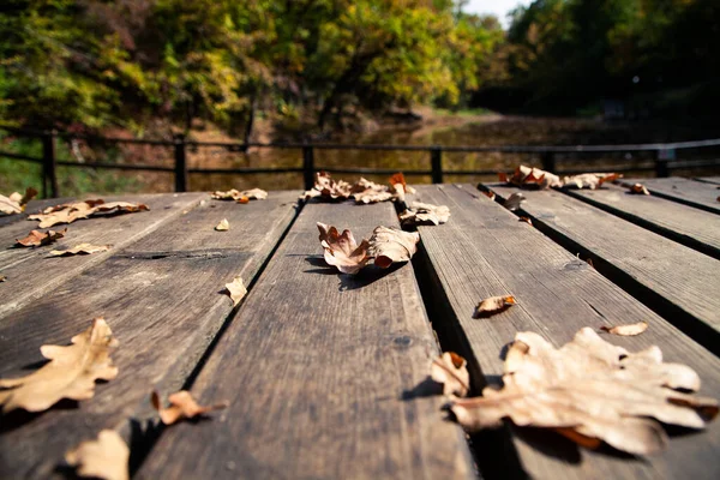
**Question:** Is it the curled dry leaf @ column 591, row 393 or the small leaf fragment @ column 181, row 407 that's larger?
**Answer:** the curled dry leaf

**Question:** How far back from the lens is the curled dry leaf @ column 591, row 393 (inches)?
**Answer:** 12.0 inches

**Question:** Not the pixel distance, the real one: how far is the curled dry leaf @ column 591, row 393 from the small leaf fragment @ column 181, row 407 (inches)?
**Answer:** 7.8 inches

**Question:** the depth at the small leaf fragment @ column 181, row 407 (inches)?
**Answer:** 11.6 inches

